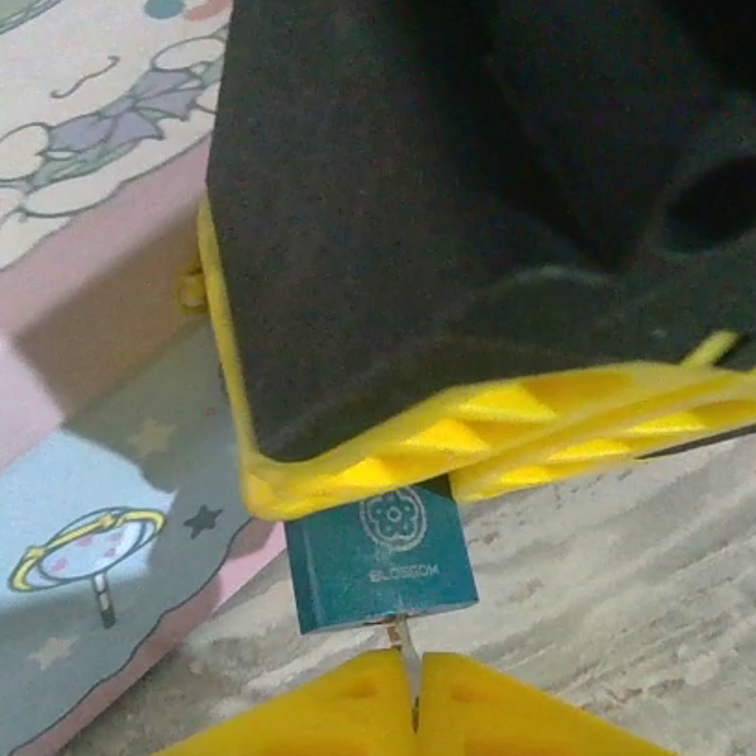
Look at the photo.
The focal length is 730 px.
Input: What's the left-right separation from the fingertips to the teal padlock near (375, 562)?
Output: Left 5 mm
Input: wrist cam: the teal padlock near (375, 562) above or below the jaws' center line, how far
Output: Up 19 mm
